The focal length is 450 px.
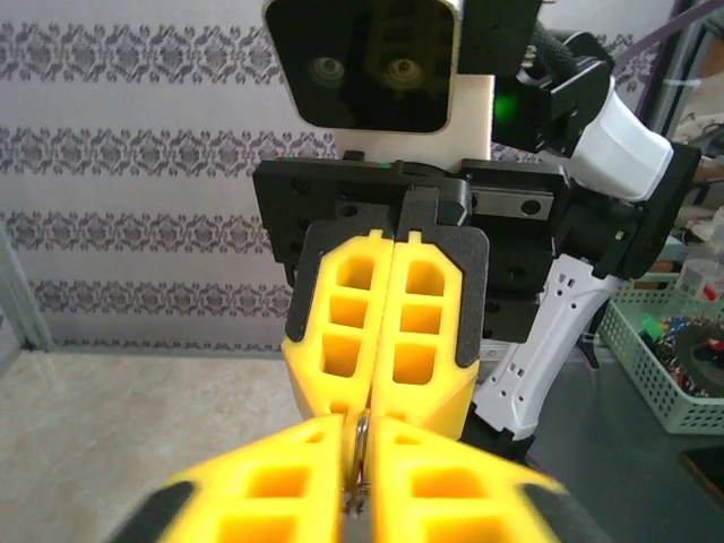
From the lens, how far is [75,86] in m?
0.619

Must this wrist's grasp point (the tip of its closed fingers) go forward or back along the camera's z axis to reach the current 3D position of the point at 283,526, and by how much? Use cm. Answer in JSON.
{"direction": "back", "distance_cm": 3.4}

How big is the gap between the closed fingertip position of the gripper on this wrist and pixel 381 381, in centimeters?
1.8

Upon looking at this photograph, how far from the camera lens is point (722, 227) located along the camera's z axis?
0.748 meters

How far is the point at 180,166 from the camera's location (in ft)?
2.224

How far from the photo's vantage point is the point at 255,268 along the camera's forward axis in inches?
30.38

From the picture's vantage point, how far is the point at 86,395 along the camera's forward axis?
703 millimetres

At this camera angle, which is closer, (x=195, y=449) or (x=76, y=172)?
(x=195, y=449)

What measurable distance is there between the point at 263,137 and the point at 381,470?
25.30 inches

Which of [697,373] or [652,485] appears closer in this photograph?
[652,485]

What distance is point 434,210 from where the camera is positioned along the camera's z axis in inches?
5.15

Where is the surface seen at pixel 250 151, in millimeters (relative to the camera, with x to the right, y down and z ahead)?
(-155, -185, 663)

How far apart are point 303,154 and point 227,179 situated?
126mm

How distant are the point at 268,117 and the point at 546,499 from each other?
64.8cm

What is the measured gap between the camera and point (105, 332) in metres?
0.851

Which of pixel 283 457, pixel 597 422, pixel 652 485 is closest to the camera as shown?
pixel 283 457

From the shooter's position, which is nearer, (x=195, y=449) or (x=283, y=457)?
(x=283, y=457)

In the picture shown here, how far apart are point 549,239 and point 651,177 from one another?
0.920ft

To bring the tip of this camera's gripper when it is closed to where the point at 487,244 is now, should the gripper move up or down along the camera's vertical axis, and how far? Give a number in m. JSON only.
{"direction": "up", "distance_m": 0.043}

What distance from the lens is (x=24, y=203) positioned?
0.715m

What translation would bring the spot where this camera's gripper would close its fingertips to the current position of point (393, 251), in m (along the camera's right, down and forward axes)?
(0.010, -0.041, 0.032)

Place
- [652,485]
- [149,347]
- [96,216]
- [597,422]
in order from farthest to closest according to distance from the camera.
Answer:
[149,347] > [96,216] > [597,422] > [652,485]

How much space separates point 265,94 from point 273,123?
41 millimetres

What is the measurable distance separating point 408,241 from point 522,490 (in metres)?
0.076

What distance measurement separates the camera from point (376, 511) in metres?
0.061

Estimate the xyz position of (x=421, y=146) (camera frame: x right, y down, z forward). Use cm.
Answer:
(2.3, -4.4, 15.2)

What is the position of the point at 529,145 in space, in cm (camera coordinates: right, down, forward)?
(9.2, -6.8, 23.2)
